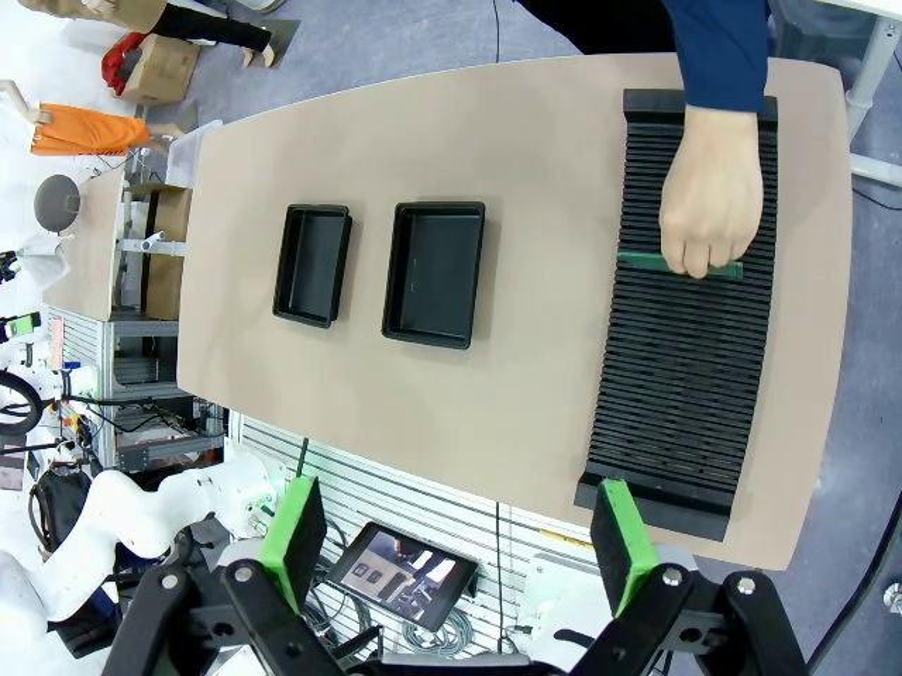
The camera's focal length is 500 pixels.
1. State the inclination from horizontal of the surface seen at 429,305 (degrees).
0 degrees
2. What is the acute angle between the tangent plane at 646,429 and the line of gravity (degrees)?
89 degrees
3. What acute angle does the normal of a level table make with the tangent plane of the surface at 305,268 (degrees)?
88 degrees
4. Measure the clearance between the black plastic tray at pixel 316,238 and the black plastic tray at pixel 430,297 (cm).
8.8 centimeters
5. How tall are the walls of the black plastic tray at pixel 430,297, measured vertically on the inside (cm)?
3.0 centimeters
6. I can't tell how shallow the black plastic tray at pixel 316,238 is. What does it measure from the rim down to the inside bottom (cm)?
2.7 centimeters
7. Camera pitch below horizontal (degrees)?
60 degrees
